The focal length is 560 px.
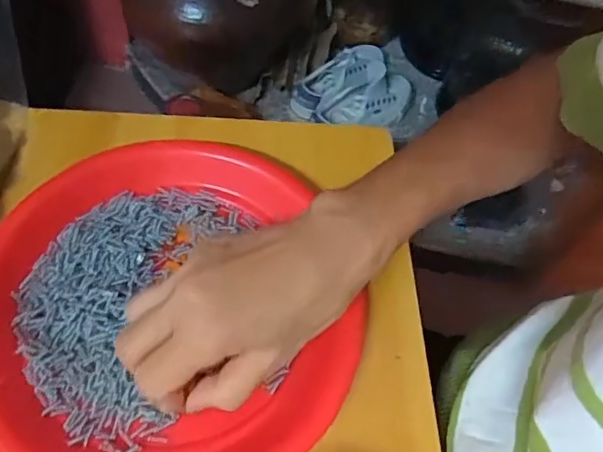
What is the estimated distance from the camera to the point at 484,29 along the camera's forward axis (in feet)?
3.626

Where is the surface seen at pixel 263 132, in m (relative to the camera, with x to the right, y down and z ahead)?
(-0.032, -0.077, 0.453)

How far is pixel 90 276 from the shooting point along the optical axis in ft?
1.147

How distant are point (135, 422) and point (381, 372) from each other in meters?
0.149

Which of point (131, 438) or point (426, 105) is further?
point (426, 105)

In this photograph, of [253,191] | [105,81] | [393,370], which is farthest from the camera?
[105,81]

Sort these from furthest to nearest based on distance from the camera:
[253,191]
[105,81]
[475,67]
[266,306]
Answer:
[105,81]
[475,67]
[253,191]
[266,306]

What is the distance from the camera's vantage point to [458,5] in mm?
1040

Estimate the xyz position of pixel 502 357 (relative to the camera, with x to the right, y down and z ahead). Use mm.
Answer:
(124, 81, 362)

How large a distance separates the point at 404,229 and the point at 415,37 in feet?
3.032

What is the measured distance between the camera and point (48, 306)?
0.335 metres

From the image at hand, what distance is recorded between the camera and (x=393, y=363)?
0.361 metres

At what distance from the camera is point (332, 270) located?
281 millimetres

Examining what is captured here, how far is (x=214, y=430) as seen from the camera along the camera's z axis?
32.0cm

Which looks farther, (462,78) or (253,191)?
(462,78)

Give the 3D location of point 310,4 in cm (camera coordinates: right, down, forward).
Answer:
(1.7, -41.4, 102.2)

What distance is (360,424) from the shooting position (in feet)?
1.125

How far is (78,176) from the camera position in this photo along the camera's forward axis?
14.82 inches

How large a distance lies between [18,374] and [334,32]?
943 millimetres

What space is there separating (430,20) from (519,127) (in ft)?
2.693

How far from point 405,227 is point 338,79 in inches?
30.24

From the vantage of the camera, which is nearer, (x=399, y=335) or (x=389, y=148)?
(x=399, y=335)

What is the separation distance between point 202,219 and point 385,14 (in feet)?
2.677
